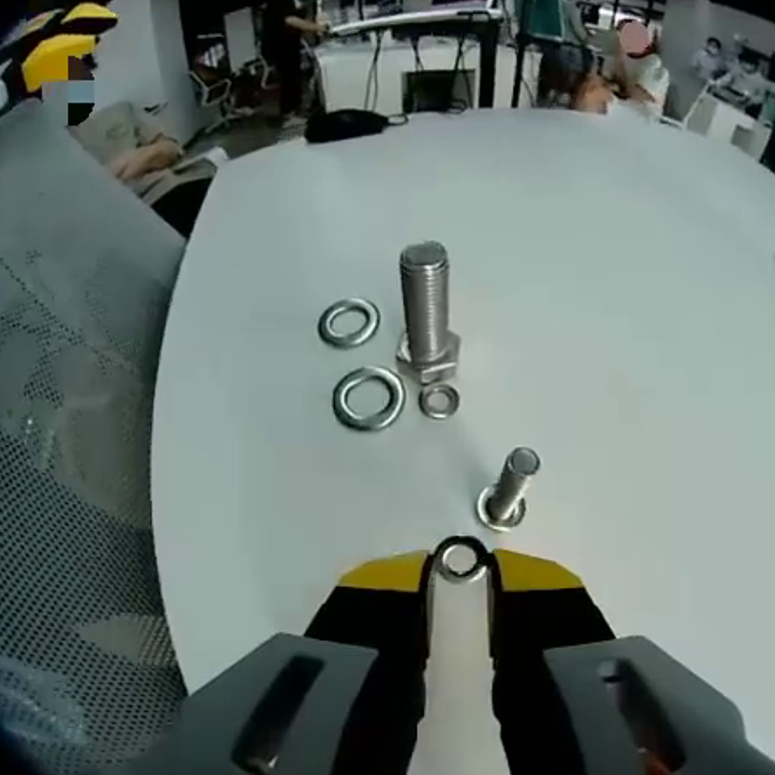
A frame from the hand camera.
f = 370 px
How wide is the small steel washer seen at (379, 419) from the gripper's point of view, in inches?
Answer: 1.4 in
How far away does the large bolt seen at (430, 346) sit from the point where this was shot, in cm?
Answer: 16.8 cm
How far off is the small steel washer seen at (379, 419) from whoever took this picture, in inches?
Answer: 6.7 in
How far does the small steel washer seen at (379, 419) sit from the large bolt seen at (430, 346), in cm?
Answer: 4.2 cm
